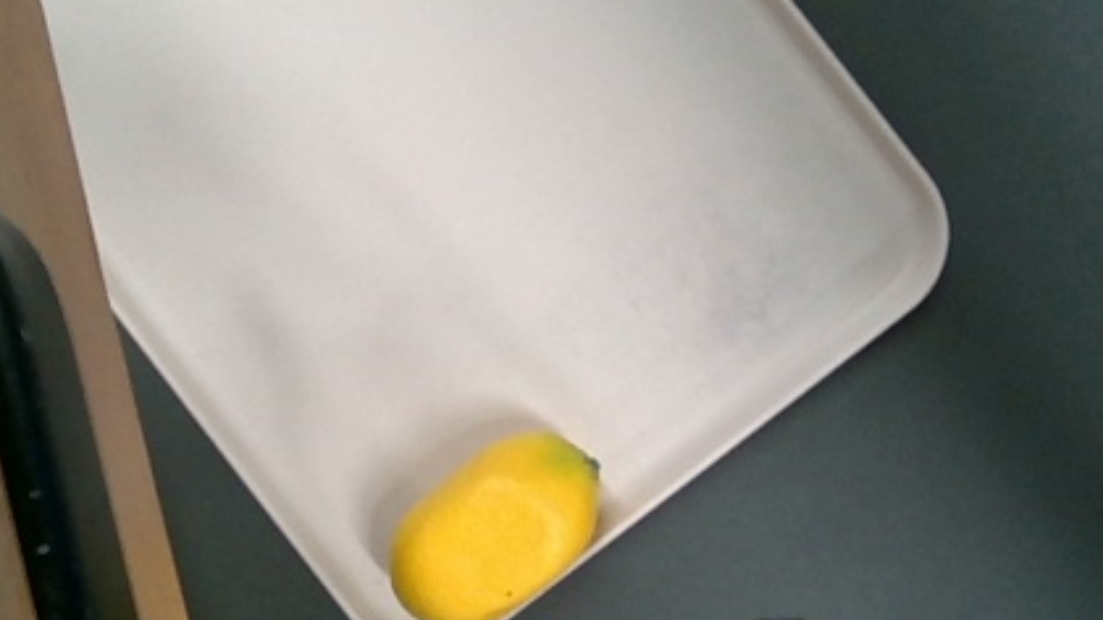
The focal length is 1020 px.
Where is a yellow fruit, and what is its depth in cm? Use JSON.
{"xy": [495, 537], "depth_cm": 34.1}
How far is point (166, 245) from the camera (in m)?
0.387
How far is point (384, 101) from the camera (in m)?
0.383
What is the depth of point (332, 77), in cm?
38.4
